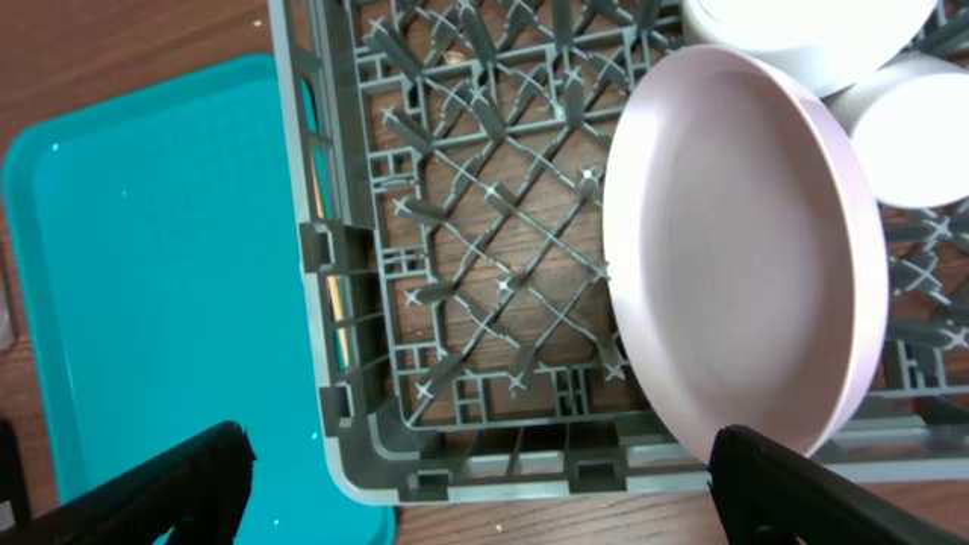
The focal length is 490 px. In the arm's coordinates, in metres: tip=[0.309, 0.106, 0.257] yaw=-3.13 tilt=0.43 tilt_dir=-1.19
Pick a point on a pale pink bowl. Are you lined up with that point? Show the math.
Pale pink bowl: pixel (742, 229)
Where the gripper would land: (542, 310)
Gap right in the image ≈ 0.093 m
Gap up in the image ≈ 0.050 m
Image right, in the arm's axes = (cos(yaw), sin(yaw)) = (cos(-3.13), sin(-3.13)) = (-1.000, -0.012)
Image up, in the arm's axes = (-sin(yaw), cos(yaw)) = (0.012, -1.000)
Move = gap right × image right + gap up × image up = 0.093 × (-1.000, -0.012) + 0.050 × (0.012, -1.000) = (-0.092, -0.051) m
Goal = tip + move = (0.309, 0.106) + (-0.092, -0.051) = (0.217, 0.055) m
Distance to move = √((-0.092)² + (-0.051)²) = 0.105 m
Lined up (within 0.02 m)? 0.105 ≥ 0.02, so no
